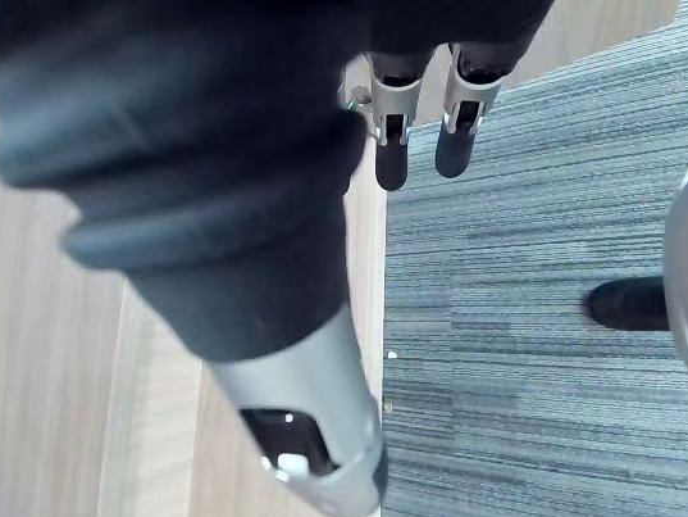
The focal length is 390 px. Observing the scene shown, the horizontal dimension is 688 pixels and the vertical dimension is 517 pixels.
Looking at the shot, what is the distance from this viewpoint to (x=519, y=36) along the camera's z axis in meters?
0.089

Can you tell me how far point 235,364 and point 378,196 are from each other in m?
0.629

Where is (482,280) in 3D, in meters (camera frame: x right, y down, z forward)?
(0.213, 0.034, 0.592)

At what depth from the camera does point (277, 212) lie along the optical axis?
5.4cm

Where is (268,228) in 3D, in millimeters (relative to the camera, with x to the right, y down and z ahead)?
(-11, -4, 54)

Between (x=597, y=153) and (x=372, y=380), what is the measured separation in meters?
0.473

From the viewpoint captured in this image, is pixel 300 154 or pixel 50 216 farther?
pixel 50 216

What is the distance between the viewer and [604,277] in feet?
1.705

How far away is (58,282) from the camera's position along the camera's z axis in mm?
300

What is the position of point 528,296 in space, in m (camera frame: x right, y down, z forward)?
(0.268, 0.056, 0.558)

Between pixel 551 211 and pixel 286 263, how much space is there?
598mm

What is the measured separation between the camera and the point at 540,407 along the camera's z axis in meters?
0.526

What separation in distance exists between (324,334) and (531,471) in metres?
0.589

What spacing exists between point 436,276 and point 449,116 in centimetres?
49.0

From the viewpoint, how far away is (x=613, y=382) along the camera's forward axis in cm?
49.3

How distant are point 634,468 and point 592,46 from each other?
21.58 inches

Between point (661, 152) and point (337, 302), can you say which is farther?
point (661, 152)

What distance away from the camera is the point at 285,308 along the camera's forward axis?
2.41 inches

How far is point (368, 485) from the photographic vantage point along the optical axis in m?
0.084

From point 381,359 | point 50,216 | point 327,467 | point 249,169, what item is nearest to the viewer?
point 249,169

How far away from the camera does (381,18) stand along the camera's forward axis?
6.9 centimetres

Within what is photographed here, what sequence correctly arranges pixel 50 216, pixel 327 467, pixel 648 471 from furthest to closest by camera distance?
1. pixel 648 471
2. pixel 50 216
3. pixel 327 467

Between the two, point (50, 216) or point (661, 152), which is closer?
point (50, 216)
